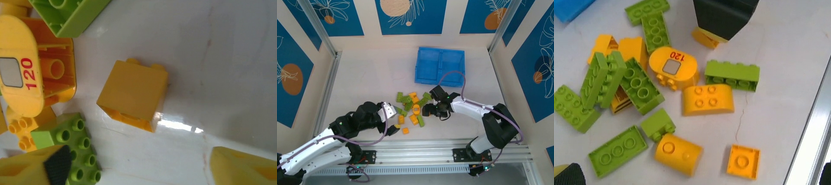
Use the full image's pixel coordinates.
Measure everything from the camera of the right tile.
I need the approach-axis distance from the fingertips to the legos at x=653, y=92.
Moving straight along its axis, the tool tip reaches the level of the legos at x=653, y=92 after 18.1 cm.
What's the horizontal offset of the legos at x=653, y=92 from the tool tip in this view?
Taken left-right from the claw, the legos at x=653, y=92 is located 5.3 cm left.
